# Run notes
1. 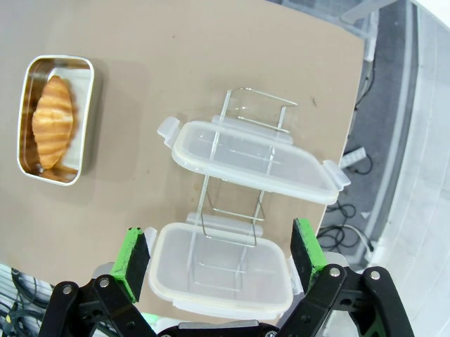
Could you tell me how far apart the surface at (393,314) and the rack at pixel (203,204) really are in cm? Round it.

Roughly 35 cm.

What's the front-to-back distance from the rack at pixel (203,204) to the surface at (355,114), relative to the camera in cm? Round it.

The surface at (355,114) sits 90 cm further back.

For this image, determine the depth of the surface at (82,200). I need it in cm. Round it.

Approximately 39 cm.

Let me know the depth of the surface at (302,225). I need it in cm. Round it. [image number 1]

It's about 12 cm away.

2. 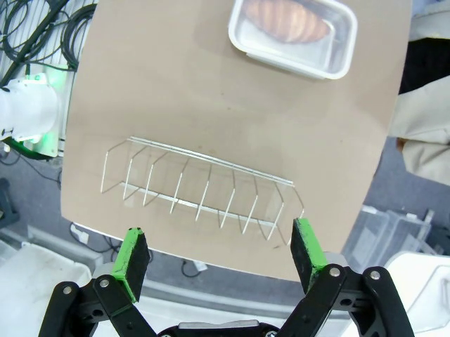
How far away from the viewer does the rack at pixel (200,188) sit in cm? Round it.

Roughly 45 cm.

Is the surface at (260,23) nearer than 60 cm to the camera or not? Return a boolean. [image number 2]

true

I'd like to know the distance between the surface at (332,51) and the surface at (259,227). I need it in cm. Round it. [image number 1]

Best guess: 32 cm.

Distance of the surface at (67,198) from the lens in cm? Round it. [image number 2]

I'd say 46 cm.

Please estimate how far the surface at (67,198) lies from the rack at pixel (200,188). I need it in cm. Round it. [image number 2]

Best guess: 28 cm.

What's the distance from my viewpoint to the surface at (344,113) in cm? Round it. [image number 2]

Maybe 42 cm.

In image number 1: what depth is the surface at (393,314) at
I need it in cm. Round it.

It's about 7 cm away.

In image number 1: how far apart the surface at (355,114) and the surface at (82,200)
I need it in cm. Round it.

Just about 139 cm.

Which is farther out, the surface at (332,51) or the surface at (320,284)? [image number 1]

The surface at (332,51) is the farther one.

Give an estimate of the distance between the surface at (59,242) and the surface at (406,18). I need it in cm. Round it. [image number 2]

About 207 cm, straight-line.

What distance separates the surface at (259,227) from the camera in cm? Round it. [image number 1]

I'd estimate 42 cm.

